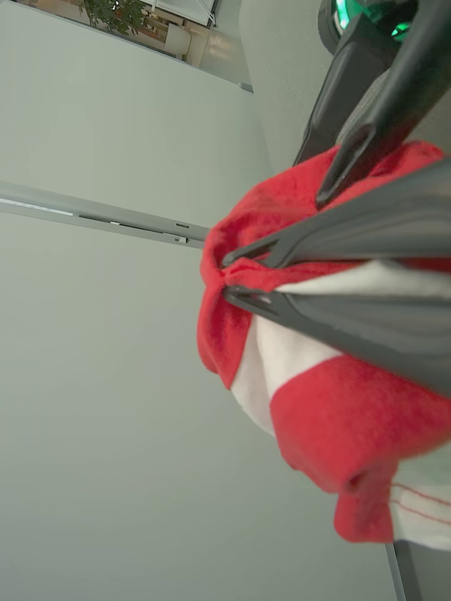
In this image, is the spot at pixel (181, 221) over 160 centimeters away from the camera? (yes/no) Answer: no
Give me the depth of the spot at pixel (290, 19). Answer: 61.9 centimeters
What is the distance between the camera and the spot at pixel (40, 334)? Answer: 52.5 centimeters
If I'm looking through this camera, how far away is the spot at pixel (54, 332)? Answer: 53.7 centimeters
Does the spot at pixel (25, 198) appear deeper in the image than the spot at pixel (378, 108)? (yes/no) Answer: yes
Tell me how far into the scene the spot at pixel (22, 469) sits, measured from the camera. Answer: 42.4 centimeters
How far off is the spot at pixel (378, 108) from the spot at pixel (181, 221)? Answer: 75.1 centimeters
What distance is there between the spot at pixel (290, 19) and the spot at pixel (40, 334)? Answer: 82.2 centimeters
